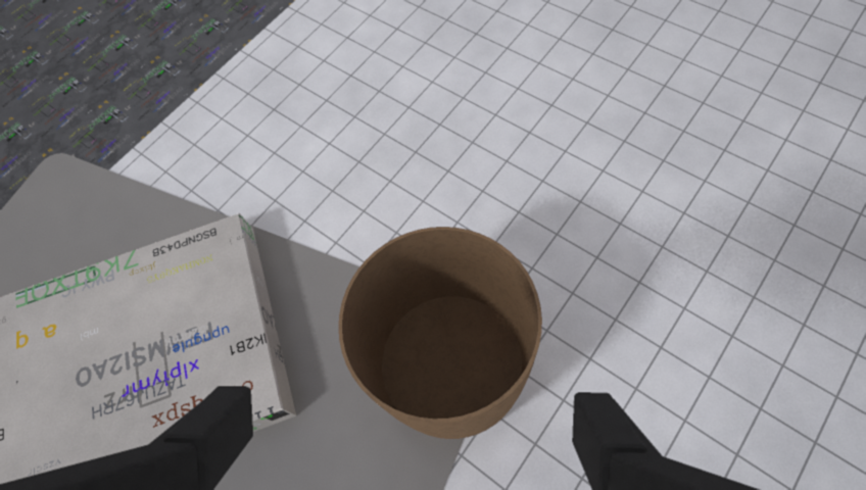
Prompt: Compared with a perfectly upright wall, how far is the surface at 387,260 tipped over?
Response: 1°

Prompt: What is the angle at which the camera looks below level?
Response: 64°

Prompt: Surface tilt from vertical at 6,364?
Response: 90°

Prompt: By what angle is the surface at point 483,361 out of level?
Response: 0°

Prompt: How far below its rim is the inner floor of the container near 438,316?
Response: 8 centimetres

